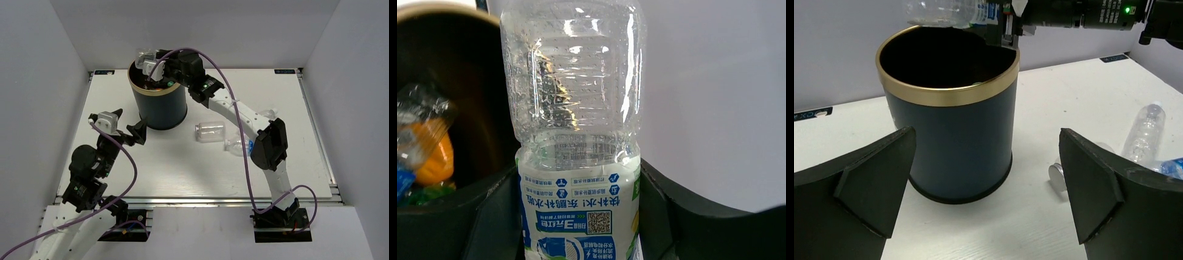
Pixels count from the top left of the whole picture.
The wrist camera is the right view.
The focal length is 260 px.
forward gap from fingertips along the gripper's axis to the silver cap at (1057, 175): 12.4 cm
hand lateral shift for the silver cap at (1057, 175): 12.2 cm right
